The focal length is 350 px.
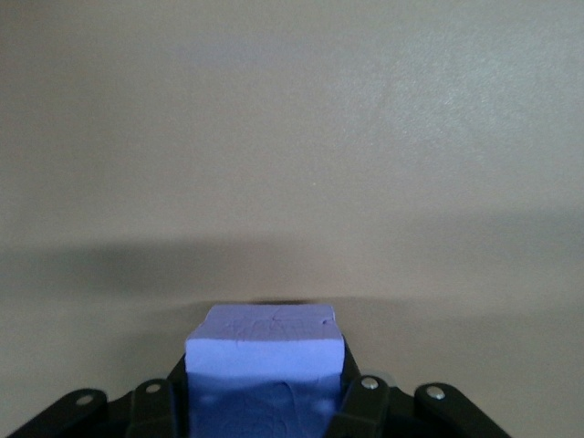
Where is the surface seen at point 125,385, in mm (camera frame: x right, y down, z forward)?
(-98, 96, 204)

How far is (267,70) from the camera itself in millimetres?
185

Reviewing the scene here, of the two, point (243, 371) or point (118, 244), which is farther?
point (118, 244)

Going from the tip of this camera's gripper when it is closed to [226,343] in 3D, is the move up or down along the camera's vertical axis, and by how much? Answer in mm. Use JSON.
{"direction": "up", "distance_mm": 18}

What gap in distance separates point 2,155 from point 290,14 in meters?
0.18

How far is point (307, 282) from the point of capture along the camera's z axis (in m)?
0.20

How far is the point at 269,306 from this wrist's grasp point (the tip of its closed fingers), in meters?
0.02

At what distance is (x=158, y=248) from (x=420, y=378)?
0.17m

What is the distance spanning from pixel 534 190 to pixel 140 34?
0.23 metres

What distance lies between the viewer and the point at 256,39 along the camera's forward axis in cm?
18.4

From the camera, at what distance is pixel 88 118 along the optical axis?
18.9cm

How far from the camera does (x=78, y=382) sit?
0.671 ft

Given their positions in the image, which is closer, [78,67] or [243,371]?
[243,371]

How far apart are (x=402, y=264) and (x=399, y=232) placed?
1.8 cm

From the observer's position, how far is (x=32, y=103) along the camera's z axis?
0.19 m

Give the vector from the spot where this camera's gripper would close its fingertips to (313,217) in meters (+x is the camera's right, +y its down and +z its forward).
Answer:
(0.021, -0.061, 0.028)

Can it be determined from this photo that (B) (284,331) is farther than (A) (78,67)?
No

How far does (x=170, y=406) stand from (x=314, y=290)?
10.6 cm

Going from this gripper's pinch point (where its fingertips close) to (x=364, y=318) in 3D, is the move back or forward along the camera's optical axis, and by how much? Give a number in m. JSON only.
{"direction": "forward", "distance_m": 0.035}

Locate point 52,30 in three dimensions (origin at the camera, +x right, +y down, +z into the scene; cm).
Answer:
(-12.8, -10.1, 18.5)

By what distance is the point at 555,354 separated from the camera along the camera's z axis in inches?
7.85

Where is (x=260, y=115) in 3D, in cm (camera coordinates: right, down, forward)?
(-1.8, -5.7, 19.0)

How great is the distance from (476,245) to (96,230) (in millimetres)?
211

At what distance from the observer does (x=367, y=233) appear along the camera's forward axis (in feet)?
0.64

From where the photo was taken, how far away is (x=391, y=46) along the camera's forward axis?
0.603 ft
